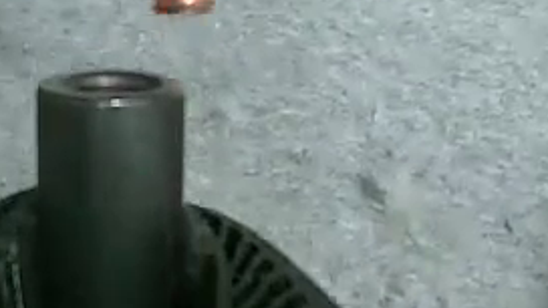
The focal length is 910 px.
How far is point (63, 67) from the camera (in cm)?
31.1
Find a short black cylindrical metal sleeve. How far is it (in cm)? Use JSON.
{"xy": [109, 160], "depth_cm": 11.0}
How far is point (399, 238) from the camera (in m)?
0.264
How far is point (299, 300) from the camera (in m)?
0.103
